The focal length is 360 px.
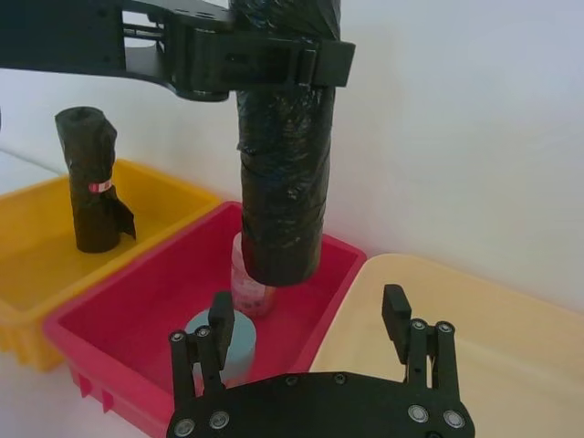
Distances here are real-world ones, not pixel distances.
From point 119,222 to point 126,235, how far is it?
0.111 ft

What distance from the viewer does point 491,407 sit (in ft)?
1.095

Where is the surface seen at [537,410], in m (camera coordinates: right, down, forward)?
(0.233, 0.182, 0.339)

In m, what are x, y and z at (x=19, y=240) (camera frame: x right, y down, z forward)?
(-0.310, 0.024, 0.401)

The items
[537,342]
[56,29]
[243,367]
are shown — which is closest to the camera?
[56,29]

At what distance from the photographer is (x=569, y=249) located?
1.130 ft

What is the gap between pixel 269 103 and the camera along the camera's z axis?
152 millimetres

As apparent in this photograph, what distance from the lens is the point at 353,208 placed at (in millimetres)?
416

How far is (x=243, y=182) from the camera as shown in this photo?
0.602 ft

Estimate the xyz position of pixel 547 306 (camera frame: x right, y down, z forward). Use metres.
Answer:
(0.251, 0.085, 0.350)

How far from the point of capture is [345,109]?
1.215ft

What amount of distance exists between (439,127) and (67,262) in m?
0.424

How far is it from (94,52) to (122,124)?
42.4 cm

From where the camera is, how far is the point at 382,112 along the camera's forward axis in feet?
1.171

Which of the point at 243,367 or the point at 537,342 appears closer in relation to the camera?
the point at 243,367

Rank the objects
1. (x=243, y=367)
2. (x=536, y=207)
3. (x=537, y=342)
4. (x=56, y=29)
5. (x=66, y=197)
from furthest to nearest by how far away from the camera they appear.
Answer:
(x=66, y=197) > (x=537, y=342) > (x=536, y=207) > (x=243, y=367) > (x=56, y=29)

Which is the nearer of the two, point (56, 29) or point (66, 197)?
point (56, 29)

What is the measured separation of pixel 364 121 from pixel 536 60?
0.151 m

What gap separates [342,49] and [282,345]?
0.284 metres

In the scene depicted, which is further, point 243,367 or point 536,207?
point 536,207

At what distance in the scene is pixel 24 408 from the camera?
27.0cm

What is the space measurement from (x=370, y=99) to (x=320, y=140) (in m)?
0.213

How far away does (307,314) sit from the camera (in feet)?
1.283
